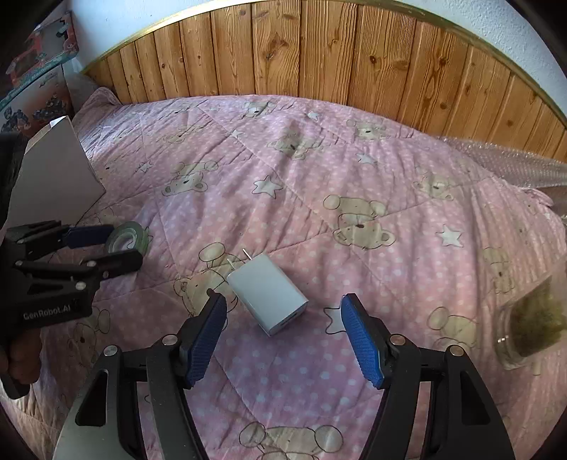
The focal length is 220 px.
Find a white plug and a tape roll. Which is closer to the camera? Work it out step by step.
White plug: at (268, 294), depth ~ 11.9 cm
Tape roll: at (128, 235), depth ~ 16.1 cm
Depths: 11.9 < 16.1
Closer: white plug
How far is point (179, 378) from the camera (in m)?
0.058
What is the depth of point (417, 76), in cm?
22.1
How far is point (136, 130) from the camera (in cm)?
31.3
